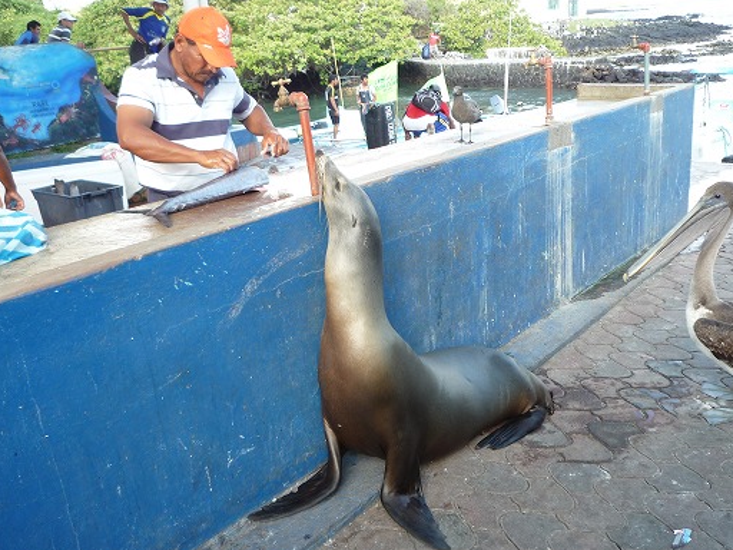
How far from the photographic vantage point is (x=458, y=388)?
3.73 meters

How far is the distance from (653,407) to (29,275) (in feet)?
11.3

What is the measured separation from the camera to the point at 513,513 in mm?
3322

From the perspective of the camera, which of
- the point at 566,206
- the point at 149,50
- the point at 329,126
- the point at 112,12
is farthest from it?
the point at 112,12

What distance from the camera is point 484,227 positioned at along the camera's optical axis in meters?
4.66

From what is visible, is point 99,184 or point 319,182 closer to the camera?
point 319,182

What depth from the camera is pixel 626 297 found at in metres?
5.98

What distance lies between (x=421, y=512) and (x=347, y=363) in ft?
2.49

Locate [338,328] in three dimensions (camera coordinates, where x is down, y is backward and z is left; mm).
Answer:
(248, -3301, 127)

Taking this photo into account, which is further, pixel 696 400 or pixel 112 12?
pixel 112 12

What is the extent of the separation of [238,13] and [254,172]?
3760cm

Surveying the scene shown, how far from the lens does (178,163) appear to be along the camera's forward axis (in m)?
4.01

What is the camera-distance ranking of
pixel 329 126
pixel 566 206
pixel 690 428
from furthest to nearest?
pixel 329 126 → pixel 566 206 → pixel 690 428

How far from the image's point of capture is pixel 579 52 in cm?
5784

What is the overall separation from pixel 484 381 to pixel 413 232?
930 mm

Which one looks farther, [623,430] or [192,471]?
[623,430]

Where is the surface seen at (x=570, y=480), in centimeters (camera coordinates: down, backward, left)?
(104, -355, -103)

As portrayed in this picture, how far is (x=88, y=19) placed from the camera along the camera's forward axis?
1371 inches

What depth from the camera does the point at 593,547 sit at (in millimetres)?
3060

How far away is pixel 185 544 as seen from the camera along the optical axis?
3150mm

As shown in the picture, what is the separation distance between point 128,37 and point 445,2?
28.4m

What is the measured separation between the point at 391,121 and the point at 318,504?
9.40m

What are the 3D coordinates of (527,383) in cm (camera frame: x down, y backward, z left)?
(63, -411, -94)
